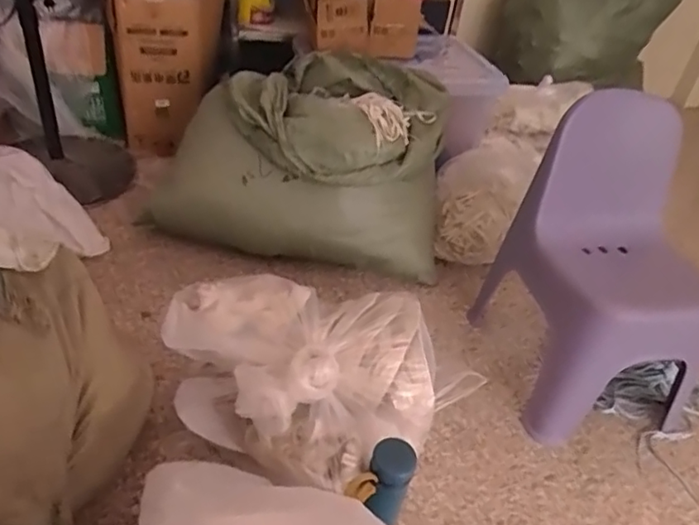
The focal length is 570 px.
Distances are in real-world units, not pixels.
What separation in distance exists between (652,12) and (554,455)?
1598mm

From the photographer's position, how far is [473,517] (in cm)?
97.3

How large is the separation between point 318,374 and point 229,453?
308 mm

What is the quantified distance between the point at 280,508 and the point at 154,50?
4.016ft

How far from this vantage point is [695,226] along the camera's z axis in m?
1.77

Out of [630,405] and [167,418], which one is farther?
[630,405]

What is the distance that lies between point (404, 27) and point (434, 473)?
1082 millimetres

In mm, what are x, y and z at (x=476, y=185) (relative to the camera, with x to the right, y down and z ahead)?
(321, -194, 1435)

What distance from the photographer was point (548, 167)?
1.08 metres

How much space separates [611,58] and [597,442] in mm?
1401

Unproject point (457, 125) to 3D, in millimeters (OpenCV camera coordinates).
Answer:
(314, -399, 1653)

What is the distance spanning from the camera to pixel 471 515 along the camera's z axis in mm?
976

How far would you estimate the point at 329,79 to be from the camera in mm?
1430

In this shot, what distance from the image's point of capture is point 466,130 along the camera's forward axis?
5.557ft

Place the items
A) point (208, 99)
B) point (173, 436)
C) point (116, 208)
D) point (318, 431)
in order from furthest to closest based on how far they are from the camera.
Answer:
point (116, 208)
point (208, 99)
point (173, 436)
point (318, 431)

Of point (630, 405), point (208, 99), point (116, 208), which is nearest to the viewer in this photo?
point (630, 405)

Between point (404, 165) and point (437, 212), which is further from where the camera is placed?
point (437, 212)

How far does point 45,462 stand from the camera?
2.271ft

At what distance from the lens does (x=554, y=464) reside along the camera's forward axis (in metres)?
1.07

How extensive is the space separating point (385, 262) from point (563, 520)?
0.67 m

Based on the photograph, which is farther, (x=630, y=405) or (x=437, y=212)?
(x=437, y=212)

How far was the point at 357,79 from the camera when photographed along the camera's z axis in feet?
4.68

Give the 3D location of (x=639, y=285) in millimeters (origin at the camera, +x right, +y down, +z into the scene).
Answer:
(583, 46, 1131)
